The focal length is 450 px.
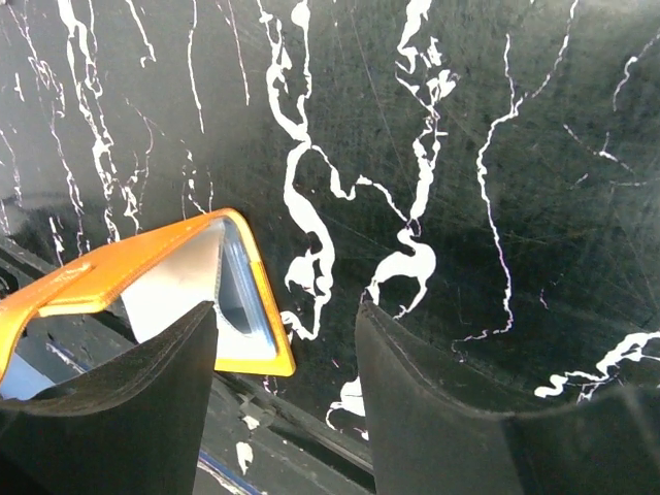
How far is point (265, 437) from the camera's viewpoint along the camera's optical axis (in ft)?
0.85

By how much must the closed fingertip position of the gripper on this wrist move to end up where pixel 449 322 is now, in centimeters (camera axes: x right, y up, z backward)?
(5.7, -0.6, -1.4)

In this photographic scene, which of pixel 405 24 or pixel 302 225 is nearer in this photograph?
pixel 405 24

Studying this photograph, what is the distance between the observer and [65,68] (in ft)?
0.75

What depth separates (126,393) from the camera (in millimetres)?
71

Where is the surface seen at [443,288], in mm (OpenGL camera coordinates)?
(39, -14, -158)

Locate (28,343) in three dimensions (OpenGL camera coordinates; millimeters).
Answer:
(-305, -98, -423)

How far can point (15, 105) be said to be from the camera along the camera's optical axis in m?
0.27

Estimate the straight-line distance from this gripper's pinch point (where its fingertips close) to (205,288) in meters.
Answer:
0.08

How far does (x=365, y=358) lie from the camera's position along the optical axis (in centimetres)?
13.1

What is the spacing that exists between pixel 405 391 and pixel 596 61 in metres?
0.09

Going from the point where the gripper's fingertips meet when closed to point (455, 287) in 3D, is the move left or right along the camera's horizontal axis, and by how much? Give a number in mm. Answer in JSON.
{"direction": "right", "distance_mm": 57}

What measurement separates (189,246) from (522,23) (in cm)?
15.7

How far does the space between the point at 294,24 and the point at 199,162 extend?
0.08 m

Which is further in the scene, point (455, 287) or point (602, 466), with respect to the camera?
point (455, 287)

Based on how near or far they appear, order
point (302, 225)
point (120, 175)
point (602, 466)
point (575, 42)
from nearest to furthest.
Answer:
1. point (602, 466)
2. point (575, 42)
3. point (302, 225)
4. point (120, 175)

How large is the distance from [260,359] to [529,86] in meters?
0.16

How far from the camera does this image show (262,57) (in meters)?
0.16

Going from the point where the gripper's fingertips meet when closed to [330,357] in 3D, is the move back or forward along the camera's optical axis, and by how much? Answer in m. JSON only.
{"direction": "forward", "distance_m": 0.051}

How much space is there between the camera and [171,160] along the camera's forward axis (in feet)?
0.69

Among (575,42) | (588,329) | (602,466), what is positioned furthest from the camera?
(588,329)

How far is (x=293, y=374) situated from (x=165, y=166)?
120 millimetres

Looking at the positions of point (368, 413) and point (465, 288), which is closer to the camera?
point (368, 413)

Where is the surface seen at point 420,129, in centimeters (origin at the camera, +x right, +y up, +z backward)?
(2.8, 3.7, -14.2)

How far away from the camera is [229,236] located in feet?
0.66

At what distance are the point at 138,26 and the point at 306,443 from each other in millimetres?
221

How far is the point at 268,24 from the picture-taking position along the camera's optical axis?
156 millimetres
